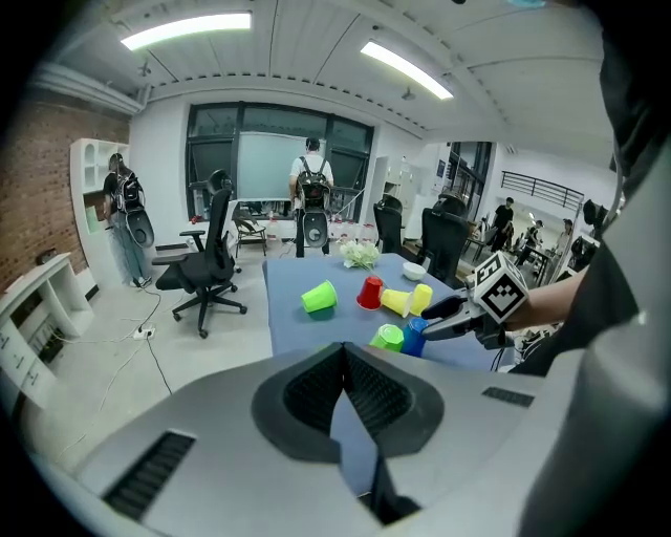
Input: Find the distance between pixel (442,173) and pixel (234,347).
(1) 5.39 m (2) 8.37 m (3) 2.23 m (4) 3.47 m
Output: 1
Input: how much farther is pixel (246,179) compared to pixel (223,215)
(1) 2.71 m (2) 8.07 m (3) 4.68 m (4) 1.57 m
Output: 4
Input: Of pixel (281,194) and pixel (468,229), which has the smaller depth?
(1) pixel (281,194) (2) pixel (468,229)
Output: 2
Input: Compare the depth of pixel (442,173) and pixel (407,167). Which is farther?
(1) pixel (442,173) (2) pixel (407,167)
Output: 1
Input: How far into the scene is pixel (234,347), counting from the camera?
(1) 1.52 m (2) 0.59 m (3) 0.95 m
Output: 3
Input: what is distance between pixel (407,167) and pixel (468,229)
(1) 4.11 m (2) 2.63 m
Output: 2
